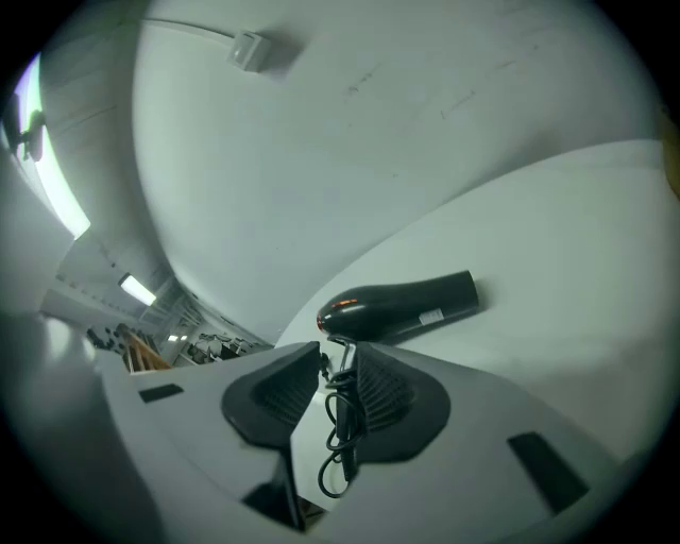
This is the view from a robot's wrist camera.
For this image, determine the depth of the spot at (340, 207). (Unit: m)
It's roughly 0.428 metres from the lens.
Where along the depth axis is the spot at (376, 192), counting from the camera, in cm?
That's 36.9 centimetres.
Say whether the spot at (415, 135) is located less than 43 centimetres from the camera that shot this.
yes
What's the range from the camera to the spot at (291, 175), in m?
Somewhere near 0.397 metres.
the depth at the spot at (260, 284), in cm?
The camera is 94.6 centimetres from the spot at (260, 284).
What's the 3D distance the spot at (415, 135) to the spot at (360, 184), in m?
About 0.166 metres apart.
